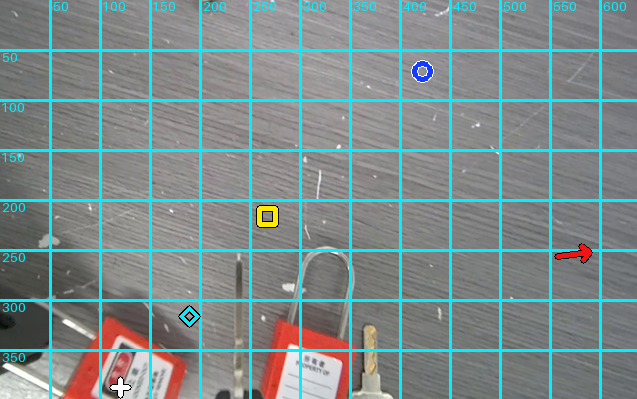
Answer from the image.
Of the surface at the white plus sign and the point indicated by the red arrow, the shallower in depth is the surface at the white plus sign.
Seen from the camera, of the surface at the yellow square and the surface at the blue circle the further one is the surface at the blue circle.
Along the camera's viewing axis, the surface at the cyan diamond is eighteen centimetres out.
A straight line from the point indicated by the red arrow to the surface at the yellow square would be nineteen centimetres long.
